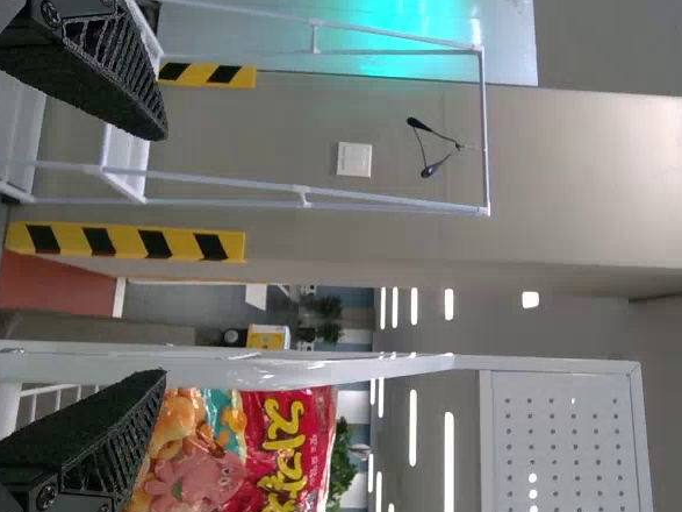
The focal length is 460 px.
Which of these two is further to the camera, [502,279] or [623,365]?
[502,279]

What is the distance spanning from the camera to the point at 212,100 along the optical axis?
1.628 meters

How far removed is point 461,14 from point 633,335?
5.674 feet

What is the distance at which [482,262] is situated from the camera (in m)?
1.564

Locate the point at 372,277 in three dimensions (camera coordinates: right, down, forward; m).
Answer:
(0.130, 0.089, 1.885)

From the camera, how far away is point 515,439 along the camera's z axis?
1.610ft

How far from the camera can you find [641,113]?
5.524 ft

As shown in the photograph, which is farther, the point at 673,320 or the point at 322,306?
the point at 322,306

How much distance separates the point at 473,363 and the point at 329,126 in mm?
1278

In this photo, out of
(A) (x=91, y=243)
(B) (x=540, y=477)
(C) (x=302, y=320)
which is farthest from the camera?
(C) (x=302, y=320)

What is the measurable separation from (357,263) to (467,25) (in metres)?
1.045

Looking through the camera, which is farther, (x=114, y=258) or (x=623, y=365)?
(x=114, y=258)

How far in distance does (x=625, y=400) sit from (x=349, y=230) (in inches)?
44.04

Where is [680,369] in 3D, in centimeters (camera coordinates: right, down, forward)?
(145.9, 48.8, 191.9)

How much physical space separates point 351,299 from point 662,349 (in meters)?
6.135

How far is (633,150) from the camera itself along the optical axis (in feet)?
5.387

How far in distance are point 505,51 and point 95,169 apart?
151.0cm

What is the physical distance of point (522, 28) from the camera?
1774mm

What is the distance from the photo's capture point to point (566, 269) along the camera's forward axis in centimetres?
162.9

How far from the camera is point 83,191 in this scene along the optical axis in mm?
1545

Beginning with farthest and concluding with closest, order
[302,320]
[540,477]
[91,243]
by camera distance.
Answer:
[302,320], [91,243], [540,477]

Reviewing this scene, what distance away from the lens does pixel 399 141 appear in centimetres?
161.6

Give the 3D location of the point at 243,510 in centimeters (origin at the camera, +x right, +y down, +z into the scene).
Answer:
(-8.8, 22.9, 41.0)
